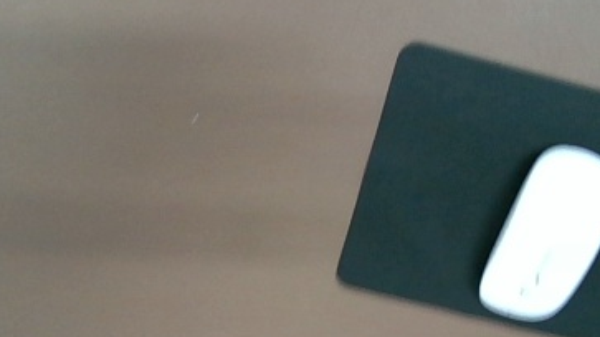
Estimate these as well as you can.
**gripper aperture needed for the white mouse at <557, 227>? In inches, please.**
Maybe 2.4 inches.

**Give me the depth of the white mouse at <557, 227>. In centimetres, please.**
It's about 38.6 centimetres away.

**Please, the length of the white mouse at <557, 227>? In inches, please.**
Around 4.5 inches, longest side.

